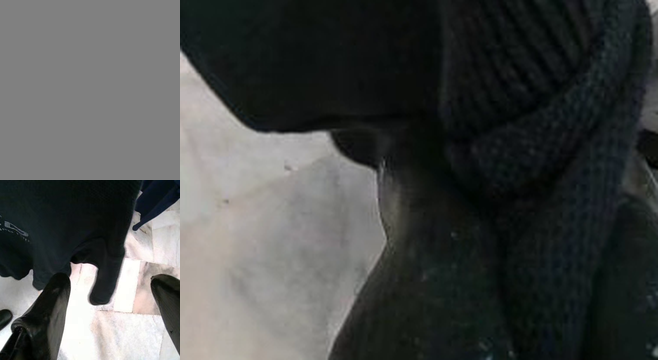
The vector from the surface at (x=337, y=294) to the surface at (x=227, y=159) has a length of 20.0 cm.
Measured from the camera, the surface at (x=604, y=19) is 6.2 cm away.
The surface at (x=198, y=183) appears at a camera distance of 81.1 cm.
As far as I can tell, the surface at (x=601, y=171) is 6.3 cm from the camera.
